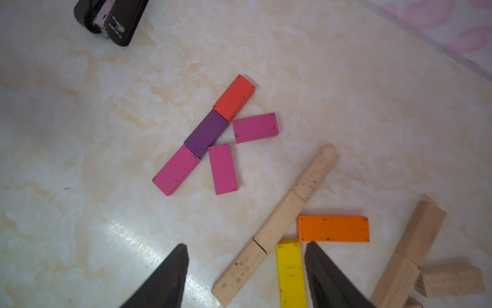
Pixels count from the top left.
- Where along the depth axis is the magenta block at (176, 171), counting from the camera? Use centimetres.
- It's 22.5 cm away.
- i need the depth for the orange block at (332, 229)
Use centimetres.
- I'd say 21.8 cm.
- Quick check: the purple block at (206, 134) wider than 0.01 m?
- Yes.
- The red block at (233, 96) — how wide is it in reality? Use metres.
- Roughly 0.032 m.
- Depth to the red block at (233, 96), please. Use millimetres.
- Estimated at 241 mm.
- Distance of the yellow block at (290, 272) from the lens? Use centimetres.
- 20.9 cm from the camera.
